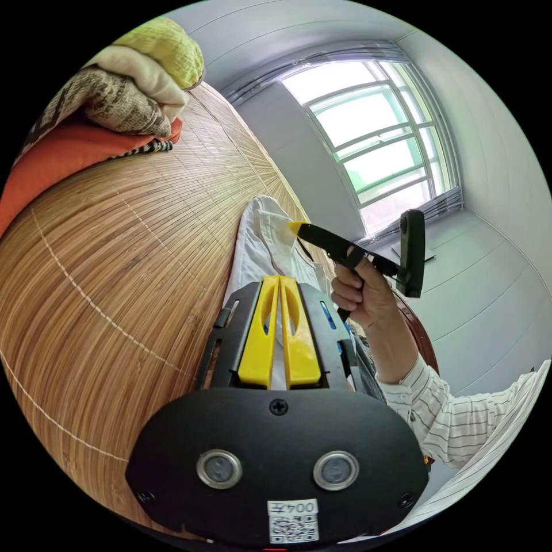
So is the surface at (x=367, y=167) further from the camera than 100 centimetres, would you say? Yes
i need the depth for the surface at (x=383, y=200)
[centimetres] 263.8 centimetres
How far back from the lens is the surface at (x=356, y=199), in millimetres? 2679 millimetres
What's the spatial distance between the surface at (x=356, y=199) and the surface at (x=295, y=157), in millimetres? 1391 millimetres
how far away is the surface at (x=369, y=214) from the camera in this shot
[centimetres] 289.1 centimetres
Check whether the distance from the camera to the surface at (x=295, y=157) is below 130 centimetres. No
